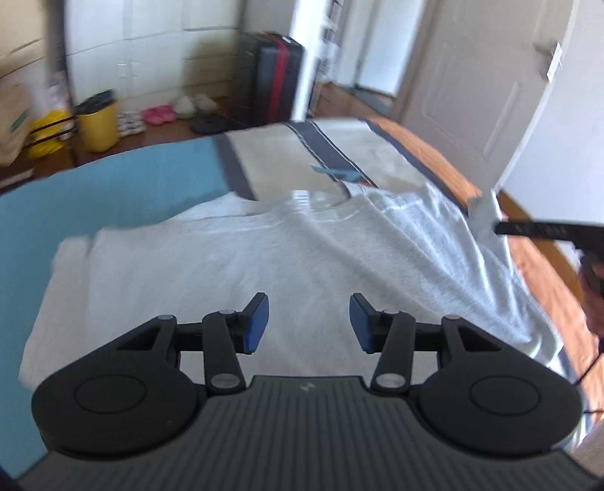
Query: Between the spot at <282, 100> and the spot at <265, 159>, which is further from where the shot was taken? Answer in a sentence.
Result: As for the spot at <265, 159> and the spot at <282, 100>, the farther away is the spot at <282, 100>.
Query: Between the spot at <205, 20> and the spot at <236, 236>, which is further from where the shot was taken? Answer in a sentence.
Result: As for the spot at <236, 236> and the spot at <205, 20>, the farther away is the spot at <205, 20>.
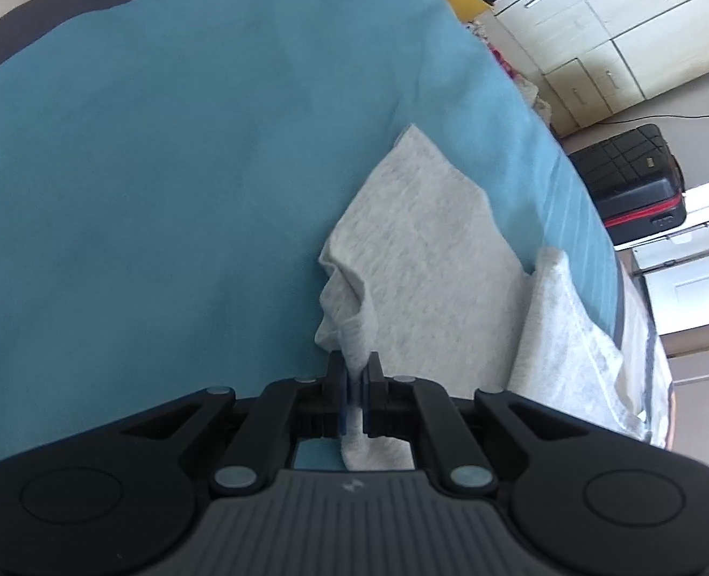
Query: Between the spot at <370, 490> and the spot at <680, 279>, which is further from where the shot was taken? Answer in a sentence.
Result: As for the spot at <680, 279> and the spot at <370, 490>, the farther away is the spot at <680, 279>.
Query: Between the spot at <665, 281> and the spot at <644, 114>, which is further from where the shot was taken? Answer in a sentence.
Result: As for the spot at <644, 114> and the spot at <665, 281>, the farther away is the spot at <665, 281>.
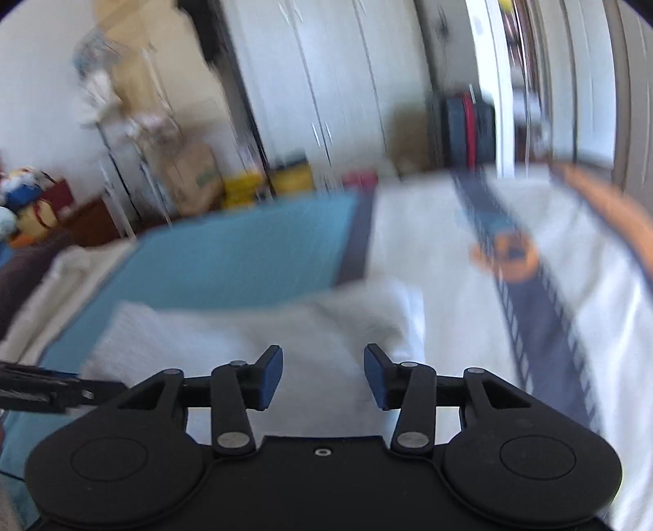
Query: Between the spot at <252, 260> and the spot at <302, 165>, which is further from where the shot was taken? Answer in a sentence.
Result: As for the spot at <302, 165> and the spot at <252, 260>, the farther away is the spot at <302, 165>.
Query: Between the spot at <529, 204> and the spot at <402, 59>, which is further from where the shot was taken? Answer in a sentence.
Result: As for the spot at <402, 59> and the spot at <529, 204>, the farther away is the spot at <402, 59>.
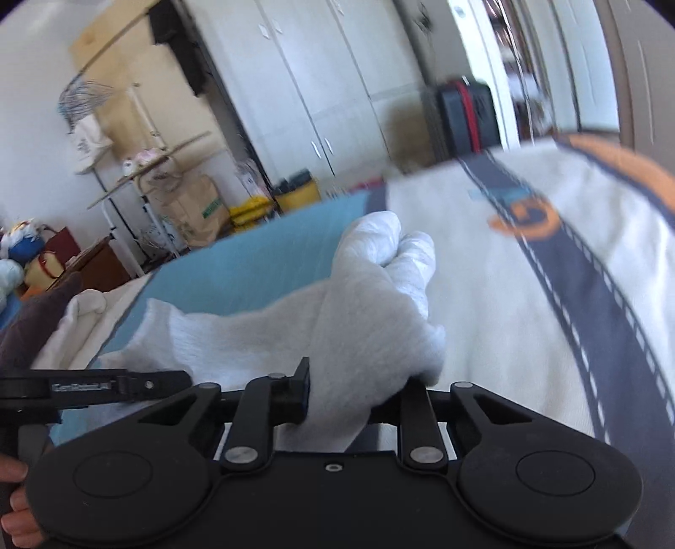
Query: Between the spot at <298, 72> and the spot at <457, 492>, which is further from where the shot was taken? Answer in a sentence.
Result: As for the spot at <457, 492> and the spot at <298, 72>, the farther away is the spot at <298, 72>.
Query: Between the spot at <223, 263> and the spot at <276, 402>, which is further from where the shot was taken? Answer in a sentence.
Result: As for the spot at <276, 402> and the spot at <223, 263>, the farther away is the spot at <223, 263>.
